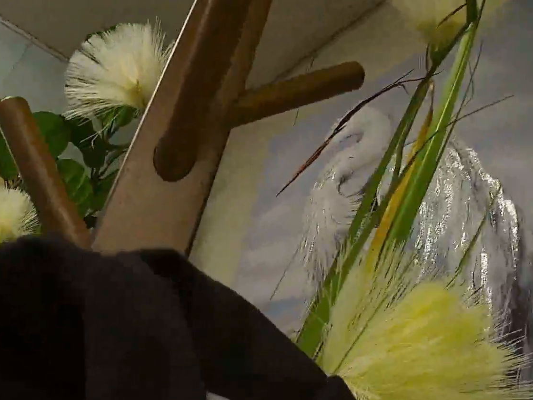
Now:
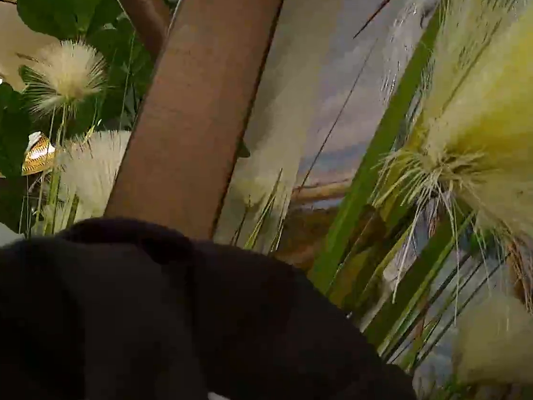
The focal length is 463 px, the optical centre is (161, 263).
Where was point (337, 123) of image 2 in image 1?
[261, 275]
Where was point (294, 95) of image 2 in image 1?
[221, 241]
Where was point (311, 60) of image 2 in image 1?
[237, 210]
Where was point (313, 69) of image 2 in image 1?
[239, 219]
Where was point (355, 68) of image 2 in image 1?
[277, 224]
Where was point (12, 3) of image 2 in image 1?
out of view
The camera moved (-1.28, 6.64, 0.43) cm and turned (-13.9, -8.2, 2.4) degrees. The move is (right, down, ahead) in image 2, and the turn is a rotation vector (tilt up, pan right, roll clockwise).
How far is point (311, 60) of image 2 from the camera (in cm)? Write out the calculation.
Match in image 1: (237, 210)
Lens distortion: too large to triangulate
Depth ≈ 113.2 cm
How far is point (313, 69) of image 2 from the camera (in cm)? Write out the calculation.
Match in image 1: (239, 219)
Lens distortion: too large to triangulate
Depth ≈ 110.6 cm
